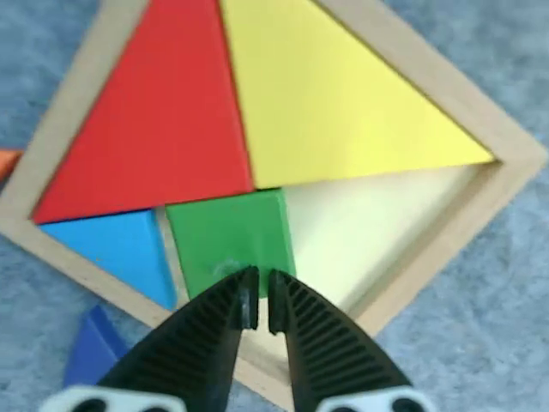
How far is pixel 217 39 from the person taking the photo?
10.1 centimetres

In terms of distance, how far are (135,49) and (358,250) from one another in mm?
88

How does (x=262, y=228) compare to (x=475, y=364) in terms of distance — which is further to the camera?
(x=475, y=364)

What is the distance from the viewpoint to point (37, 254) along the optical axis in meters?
0.122

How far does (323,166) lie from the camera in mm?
110

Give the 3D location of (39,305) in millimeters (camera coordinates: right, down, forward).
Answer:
(-86, 35, 136)

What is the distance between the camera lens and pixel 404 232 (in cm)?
12.4

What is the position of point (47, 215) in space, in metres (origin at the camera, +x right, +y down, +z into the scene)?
(-0.071, 0.003, 0.116)

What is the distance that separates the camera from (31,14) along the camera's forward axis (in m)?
0.108

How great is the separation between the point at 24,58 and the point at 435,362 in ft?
0.545

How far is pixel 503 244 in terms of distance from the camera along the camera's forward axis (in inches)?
5.00

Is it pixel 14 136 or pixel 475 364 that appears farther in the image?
pixel 475 364

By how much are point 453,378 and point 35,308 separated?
0.152m

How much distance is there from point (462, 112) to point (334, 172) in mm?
38

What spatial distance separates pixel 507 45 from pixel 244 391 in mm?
144

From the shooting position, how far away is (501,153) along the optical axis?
10.9 centimetres

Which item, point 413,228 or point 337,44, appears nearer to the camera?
point 337,44

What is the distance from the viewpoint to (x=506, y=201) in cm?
11.4

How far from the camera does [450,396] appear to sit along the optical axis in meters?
0.145

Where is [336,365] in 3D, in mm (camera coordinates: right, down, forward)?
(11, 35, 84)

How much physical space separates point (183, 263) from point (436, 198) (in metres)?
0.081
